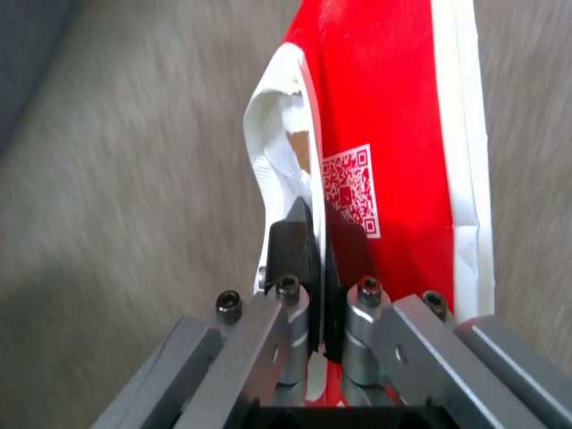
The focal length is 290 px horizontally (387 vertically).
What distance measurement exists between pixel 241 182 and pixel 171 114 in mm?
111

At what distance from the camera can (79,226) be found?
296mm

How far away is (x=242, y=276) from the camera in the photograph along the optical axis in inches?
9.65

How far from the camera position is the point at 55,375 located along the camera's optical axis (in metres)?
0.253

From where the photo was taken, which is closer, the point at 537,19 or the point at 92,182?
the point at 537,19

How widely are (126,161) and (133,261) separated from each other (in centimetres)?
8.9

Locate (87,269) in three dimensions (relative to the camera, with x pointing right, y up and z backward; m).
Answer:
(-0.190, -0.039, -0.278)

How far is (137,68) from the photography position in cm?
34.8

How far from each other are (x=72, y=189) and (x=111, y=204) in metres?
0.057

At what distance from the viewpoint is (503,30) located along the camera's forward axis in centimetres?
26.4

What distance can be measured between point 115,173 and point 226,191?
13.0 cm

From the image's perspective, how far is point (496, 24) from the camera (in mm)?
267

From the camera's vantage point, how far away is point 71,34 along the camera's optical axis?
1.173 feet

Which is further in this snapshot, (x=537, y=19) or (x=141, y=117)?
(x=141, y=117)

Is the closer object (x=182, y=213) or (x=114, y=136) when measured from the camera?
(x=182, y=213)

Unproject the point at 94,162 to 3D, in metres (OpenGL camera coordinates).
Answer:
(-0.210, 0.044, -0.318)

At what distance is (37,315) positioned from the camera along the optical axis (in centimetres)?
27.5
